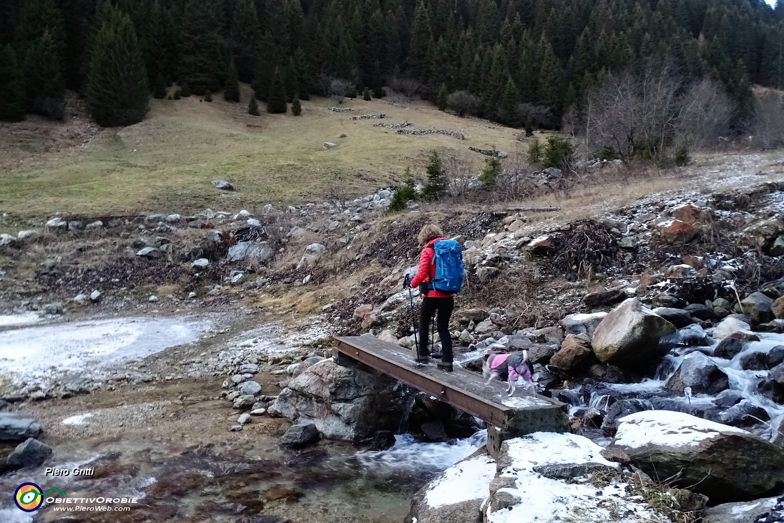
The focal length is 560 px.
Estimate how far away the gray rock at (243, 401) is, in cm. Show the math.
Opposite edges: (233, 403), (256, 401)
True size ≈ 34.1 cm
Size in the image = √((256 − 233)² + (403 − 401)²) = 23 px
Distance = focal length × true size / size in the image = 560 × 34.1 / 23 = 830.3 cm
